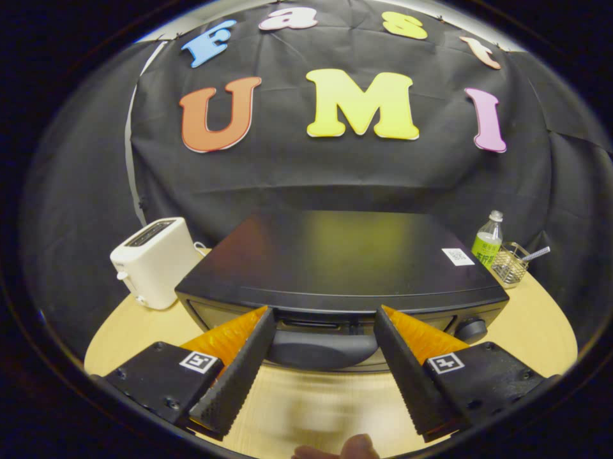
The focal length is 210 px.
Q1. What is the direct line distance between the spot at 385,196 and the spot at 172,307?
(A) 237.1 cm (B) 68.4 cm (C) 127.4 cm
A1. B

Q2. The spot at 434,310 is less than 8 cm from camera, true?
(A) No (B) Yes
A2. A

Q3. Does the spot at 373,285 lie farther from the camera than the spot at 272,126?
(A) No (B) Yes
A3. A

